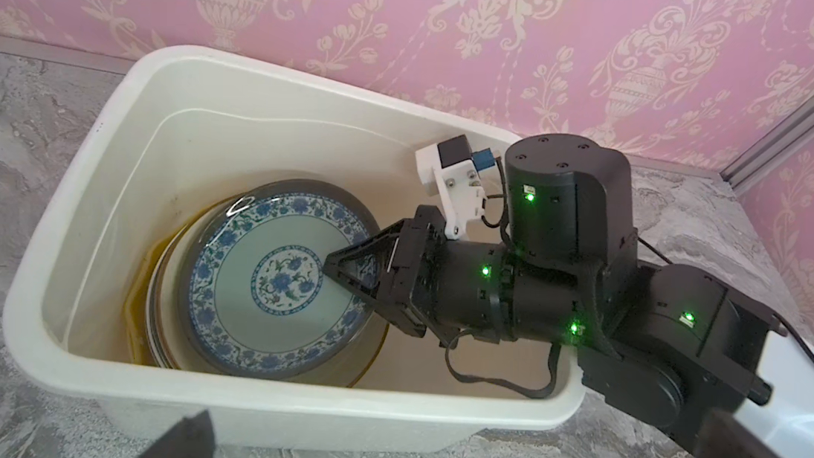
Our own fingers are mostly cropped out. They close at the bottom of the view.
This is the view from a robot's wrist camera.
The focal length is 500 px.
Query: Euclidean distance, fingertips → the white plastic bin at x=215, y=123? Use centimeters. Answer in JSON.
Result: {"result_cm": 37.8}
Query: Suppose you drive the end effector forward by 30 cm. Would you still come up short of the blue-patterned plate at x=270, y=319? Answer in JSON.
Result: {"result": false}
Query: How far sideways must you move the gripper to be aligned with the blue-patterned plate? Use centimeters. Answer in JSON. Count right as positive.
Result: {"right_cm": -14.0}
